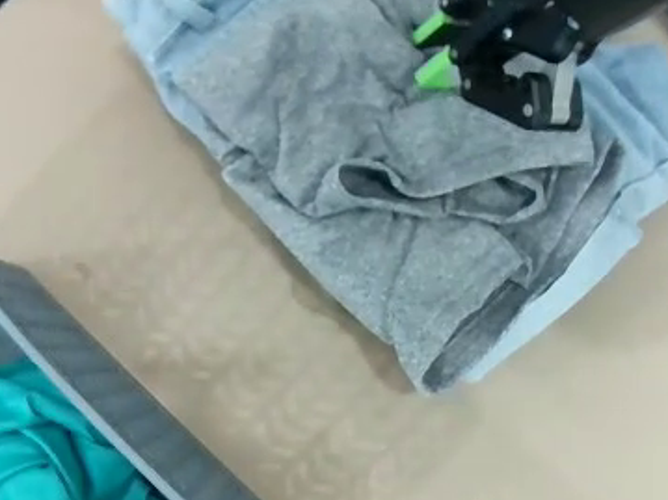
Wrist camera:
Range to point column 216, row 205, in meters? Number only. 0.414
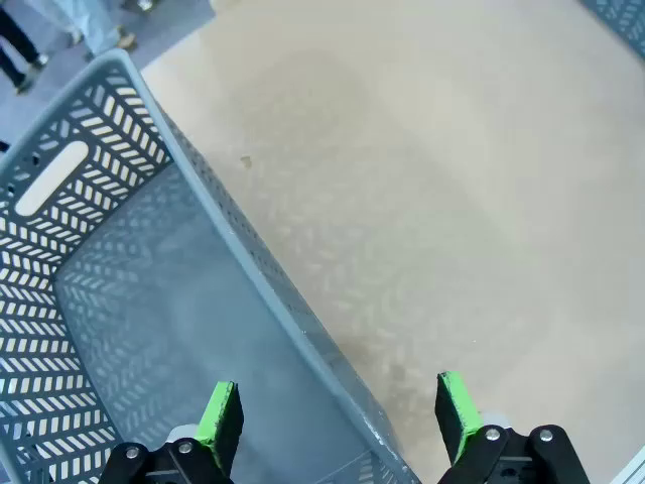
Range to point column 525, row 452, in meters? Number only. 0.078
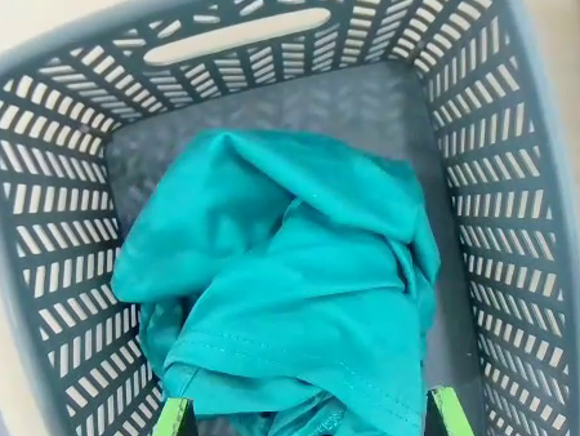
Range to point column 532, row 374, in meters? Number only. 0.218
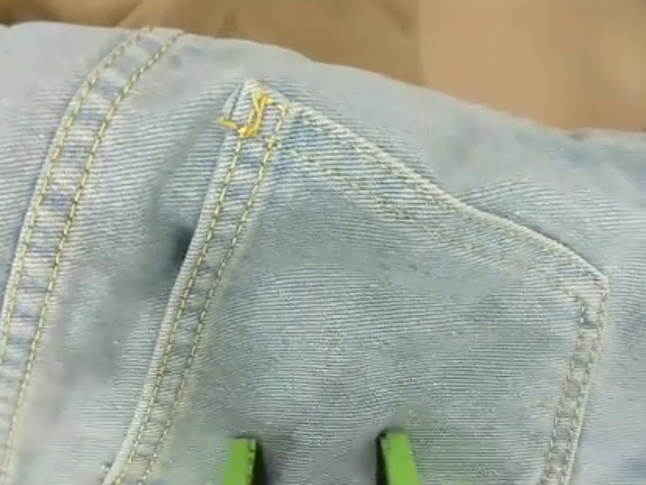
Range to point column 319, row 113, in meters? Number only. 0.134
